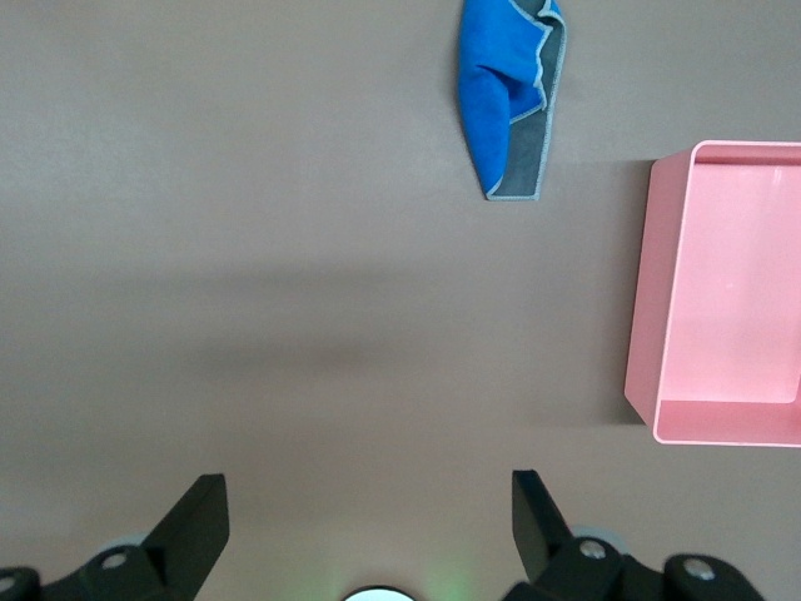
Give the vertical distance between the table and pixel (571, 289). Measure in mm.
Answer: 0 millimeters
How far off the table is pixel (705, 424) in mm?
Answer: 61 millimeters
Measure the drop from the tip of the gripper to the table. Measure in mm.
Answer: 453 millimeters
